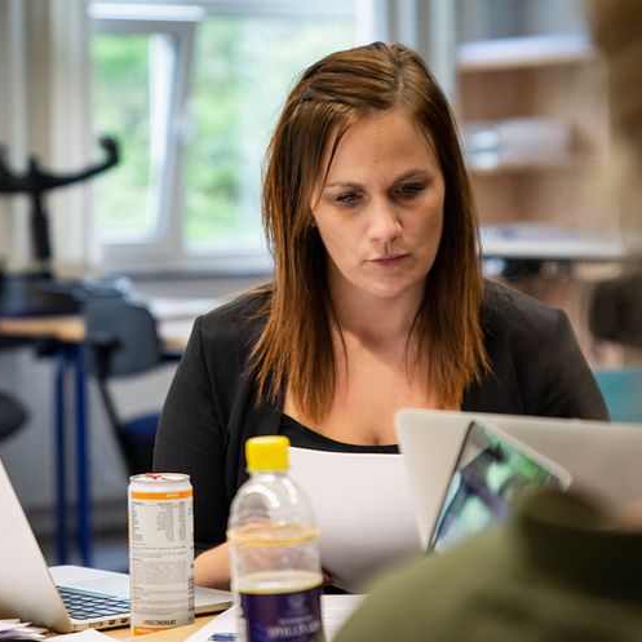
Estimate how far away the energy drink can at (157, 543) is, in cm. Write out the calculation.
Edge pixels: (160, 472), (162, 630)
Real span ≈ 14.0 cm
Apparent span = √((162 − 160)² + (630 − 472)²) = 158 px
Focal length ≈ 2540 px
Distance = focal length × real span ÷ apparent span = 2540 × 14.0 ÷ 158 = 225.1 cm
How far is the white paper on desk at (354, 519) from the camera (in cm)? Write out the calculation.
Edge pixels: (354, 453), (354, 591)
Real span ≈ 13.4 cm
Apparent span = 591 − 453 = 138 px
Distance = focal length × real span ÷ apparent span = 2540 × 13.4 ÷ 138 = 246.6 cm
